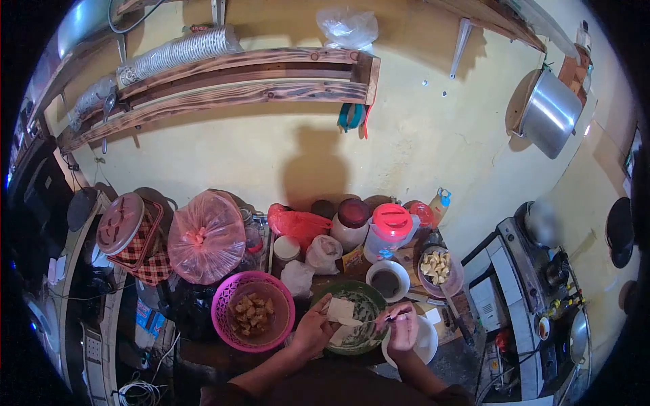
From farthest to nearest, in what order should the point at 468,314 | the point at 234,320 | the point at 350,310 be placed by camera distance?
the point at 468,314 → the point at 234,320 → the point at 350,310

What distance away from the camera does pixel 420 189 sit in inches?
31.83

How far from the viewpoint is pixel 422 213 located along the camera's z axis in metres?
0.783

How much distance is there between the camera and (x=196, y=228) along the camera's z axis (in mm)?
558

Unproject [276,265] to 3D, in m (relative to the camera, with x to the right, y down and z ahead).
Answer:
(-0.187, 0.242, 0.700)

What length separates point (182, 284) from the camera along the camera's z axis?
21.18 inches

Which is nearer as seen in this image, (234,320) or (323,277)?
(234,320)

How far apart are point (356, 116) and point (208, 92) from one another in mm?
336

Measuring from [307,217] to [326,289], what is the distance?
255 millimetres

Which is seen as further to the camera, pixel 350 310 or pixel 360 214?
pixel 360 214

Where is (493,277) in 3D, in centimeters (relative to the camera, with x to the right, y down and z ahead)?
(126.5, 61.4, 115.3)

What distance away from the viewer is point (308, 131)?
58.1 cm

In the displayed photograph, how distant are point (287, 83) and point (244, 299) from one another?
25.26 inches

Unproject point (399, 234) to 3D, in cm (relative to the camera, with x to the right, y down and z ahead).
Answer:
(22.1, 11.5, 62.8)

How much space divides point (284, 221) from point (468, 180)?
2.634 ft

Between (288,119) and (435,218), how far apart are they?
721 mm

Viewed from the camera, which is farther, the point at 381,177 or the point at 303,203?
the point at 303,203

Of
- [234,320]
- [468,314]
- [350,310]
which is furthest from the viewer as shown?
[468,314]

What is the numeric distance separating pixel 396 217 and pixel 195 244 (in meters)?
0.623

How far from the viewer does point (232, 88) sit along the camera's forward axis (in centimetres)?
28.3

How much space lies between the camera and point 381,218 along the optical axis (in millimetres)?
621

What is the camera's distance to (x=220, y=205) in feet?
2.146

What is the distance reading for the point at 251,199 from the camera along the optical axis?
782mm
